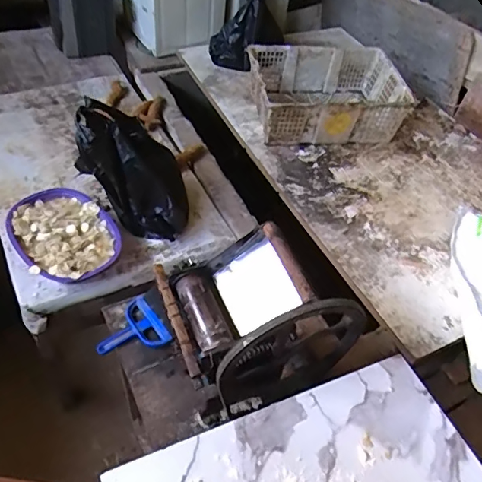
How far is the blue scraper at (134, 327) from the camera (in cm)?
101.7
